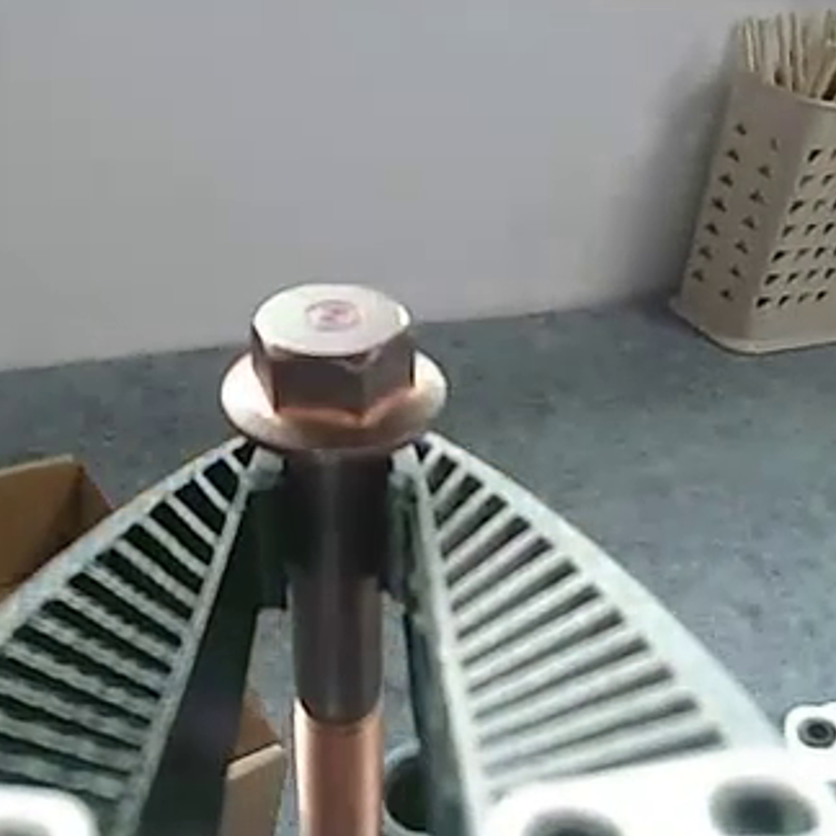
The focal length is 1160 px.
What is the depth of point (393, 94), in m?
0.594
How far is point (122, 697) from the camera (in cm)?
9.2
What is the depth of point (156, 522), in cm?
11.6
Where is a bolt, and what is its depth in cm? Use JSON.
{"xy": [334, 349], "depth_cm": 11.7}
